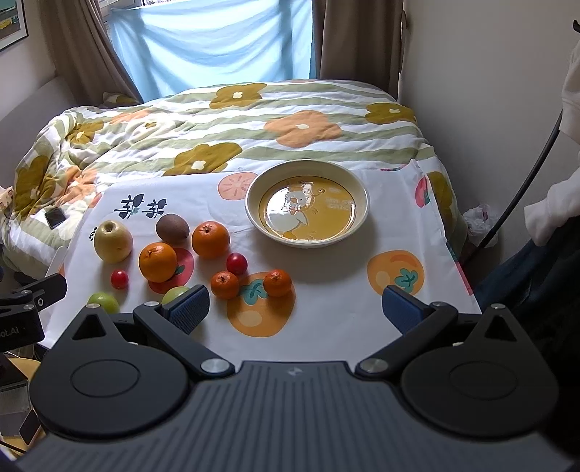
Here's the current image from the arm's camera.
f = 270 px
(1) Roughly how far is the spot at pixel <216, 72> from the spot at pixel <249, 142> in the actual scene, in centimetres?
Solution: Looks like 95.1 centimetres.
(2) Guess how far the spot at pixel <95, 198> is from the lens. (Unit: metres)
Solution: 0.510 metres from the camera.
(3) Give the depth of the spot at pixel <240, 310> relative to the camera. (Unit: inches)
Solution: 13.7 inches, roughly.
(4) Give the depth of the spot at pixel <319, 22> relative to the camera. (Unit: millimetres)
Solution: Somewhere near 1231 millimetres.
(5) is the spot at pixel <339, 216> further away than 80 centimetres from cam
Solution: no
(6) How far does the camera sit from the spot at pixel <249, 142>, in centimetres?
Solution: Looks like 93.9 centimetres.
